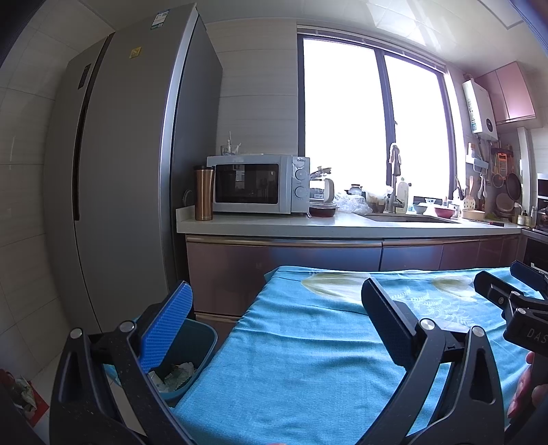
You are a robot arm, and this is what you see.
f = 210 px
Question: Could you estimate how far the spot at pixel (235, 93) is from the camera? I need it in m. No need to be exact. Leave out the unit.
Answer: 1.15

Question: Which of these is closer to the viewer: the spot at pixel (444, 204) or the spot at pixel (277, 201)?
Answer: spot at pixel (277, 201)

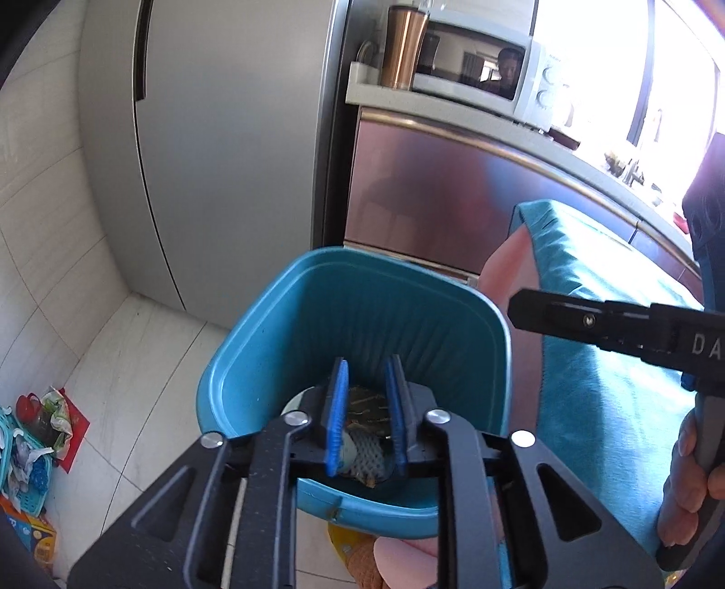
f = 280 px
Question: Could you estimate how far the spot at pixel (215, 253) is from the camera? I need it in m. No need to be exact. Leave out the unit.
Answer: 0.66

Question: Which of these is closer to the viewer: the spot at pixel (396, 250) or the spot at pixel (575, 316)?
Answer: spot at pixel (575, 316)

